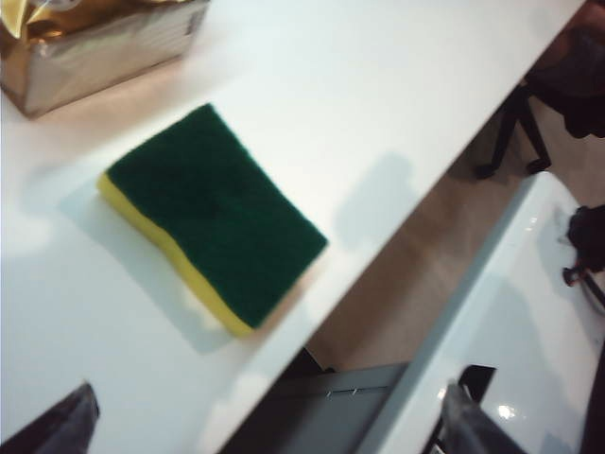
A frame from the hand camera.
(1) what is distance of the tissue pack at (105,48) to the camera
I need it in centimeters.
Solution: 19.7 centimetres.
(2) How much farther away does the surface at (346,144) sit than the surface at (87,275) (centimeters)?
Solution: 11.4 centimetres.
(3) How far does the surface at (275,50) lie from the point of view of this shot (centimeters)?
Solution: 30.3 centimetres.
(4) Identify the one closer to the camera: the surface at (508,117) or the surface at (579,349).
Solution: The surface at (579,349).
